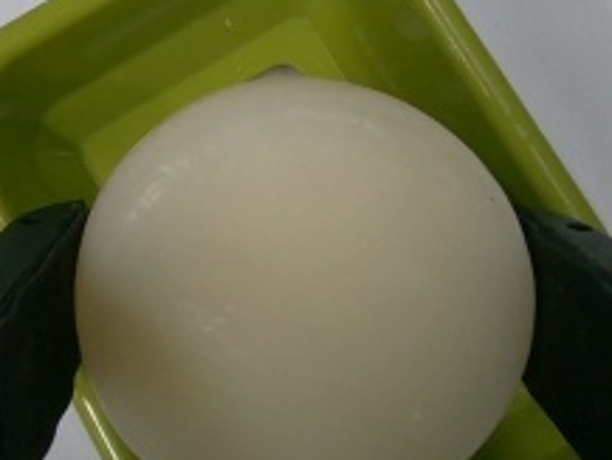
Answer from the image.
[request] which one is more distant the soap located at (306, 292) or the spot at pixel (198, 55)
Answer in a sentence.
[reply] Of the soap located at (306, 292) and the spot at pixel (198, 55), the more distant from the viewpoint is the spot at pixel (198, 55).
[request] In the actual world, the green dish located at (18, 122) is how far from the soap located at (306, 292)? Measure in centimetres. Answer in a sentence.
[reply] distance from the green dish located at (18, 122) to the soap located at (306, 292) is roughly 7.2 cm
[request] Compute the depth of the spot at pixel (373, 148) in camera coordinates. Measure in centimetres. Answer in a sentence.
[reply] The spot at pixel (373, 148) appears at a camera distance of 7.4 cm.
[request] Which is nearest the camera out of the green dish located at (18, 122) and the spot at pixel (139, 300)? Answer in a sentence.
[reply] In the comparison between the green dish located at (18, 122) and the spot at pixel (139, 300), the closer to the camera is the spot at pixel (139, 300).
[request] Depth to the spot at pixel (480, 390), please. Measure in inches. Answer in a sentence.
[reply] The spot at pixel (480, 390) has a depth from the camera of 3.2 in.
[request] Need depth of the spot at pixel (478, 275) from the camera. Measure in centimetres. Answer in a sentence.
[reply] The distance from the camera to the spot at pixel (478, 275) is 7.8 cm.
